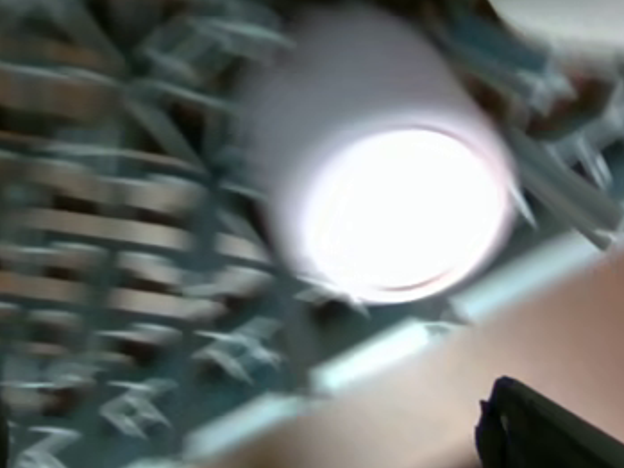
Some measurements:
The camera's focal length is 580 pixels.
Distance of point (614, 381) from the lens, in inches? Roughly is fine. 13 in.
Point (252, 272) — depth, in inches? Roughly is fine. 10 in.
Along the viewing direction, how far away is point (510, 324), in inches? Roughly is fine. 12 in.
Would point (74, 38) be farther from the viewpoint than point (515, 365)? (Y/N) N.
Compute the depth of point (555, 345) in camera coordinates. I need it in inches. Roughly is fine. 12 in.
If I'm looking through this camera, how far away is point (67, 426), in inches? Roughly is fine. 12 in.
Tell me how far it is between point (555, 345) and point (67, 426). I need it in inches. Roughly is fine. 10 in.
